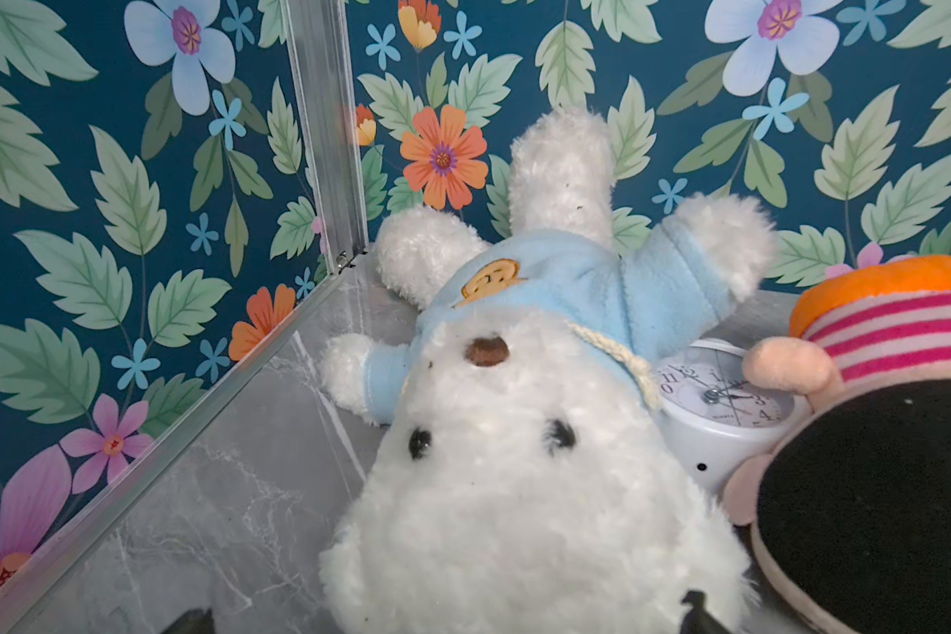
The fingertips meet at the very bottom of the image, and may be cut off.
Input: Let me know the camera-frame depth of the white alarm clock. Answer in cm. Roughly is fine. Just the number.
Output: 22
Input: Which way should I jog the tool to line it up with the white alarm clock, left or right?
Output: right
